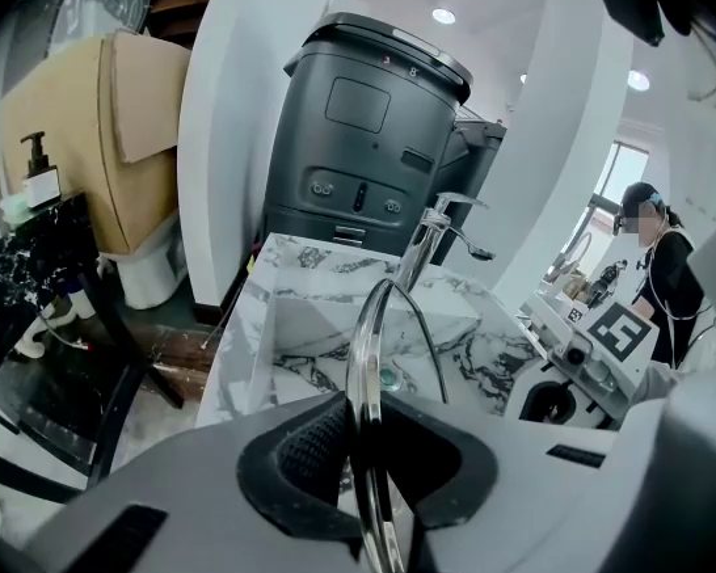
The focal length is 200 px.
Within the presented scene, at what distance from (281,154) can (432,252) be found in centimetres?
55.1

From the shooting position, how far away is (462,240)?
656mm

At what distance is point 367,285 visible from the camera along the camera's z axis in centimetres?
34.2

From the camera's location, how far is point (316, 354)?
34.3cm

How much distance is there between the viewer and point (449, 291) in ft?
1.378

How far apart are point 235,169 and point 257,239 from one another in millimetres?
275

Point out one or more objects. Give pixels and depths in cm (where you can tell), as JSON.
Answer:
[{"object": "marble sink", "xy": [323, 324], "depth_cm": 30.1}, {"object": "black counter", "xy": [7, 266]}, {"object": "glass pot lid", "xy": [363, 358]}, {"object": "dark grey bin", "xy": [361, 135], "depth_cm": 50.1}, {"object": "chrome faucet", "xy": [433, 232], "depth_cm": 27.0}]

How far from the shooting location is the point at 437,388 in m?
0.352

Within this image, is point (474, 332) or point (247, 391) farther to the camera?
point (474, 332)

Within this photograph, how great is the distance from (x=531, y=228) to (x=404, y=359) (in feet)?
1.520

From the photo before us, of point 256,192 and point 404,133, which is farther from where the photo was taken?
point 256,192

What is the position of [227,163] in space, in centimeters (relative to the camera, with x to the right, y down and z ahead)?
(-41.7, -40.1, 51.6)

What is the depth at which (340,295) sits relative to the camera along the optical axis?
0.967 ft

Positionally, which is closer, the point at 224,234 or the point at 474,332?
the point at 474,332

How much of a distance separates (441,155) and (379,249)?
1.359 ft

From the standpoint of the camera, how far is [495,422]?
59 millimetres

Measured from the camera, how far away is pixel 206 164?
1.327 ft

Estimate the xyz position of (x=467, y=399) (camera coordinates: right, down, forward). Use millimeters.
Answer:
(229, 233, 344)
